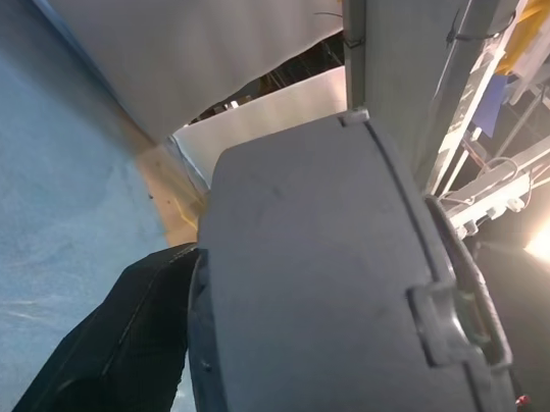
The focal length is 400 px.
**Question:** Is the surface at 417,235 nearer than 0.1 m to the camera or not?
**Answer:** yes

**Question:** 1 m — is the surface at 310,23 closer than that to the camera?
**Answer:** yes

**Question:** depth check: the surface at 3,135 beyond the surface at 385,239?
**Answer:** yes

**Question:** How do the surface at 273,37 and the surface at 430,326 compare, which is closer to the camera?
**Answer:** The surface at 430,326 is nearer the lens.

